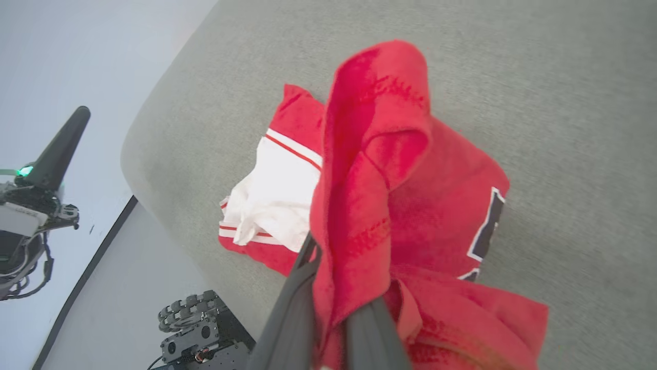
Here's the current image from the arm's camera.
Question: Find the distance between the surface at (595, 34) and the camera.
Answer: Roughly 21.9 centimeters.

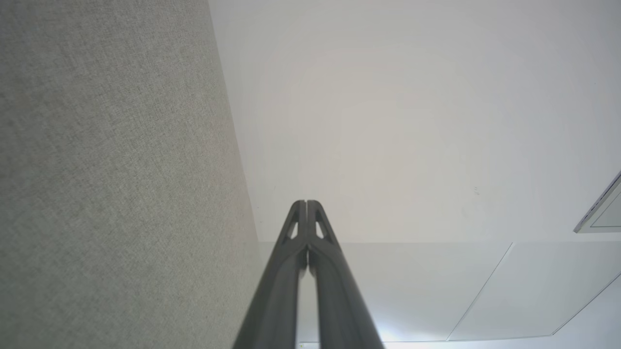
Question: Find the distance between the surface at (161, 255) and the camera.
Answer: Roughly 19.8 centimeters.

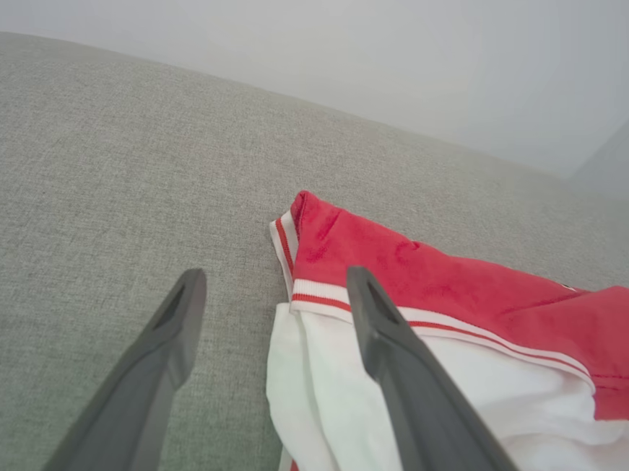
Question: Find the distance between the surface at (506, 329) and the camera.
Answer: Roughly 20.1 centimeters.

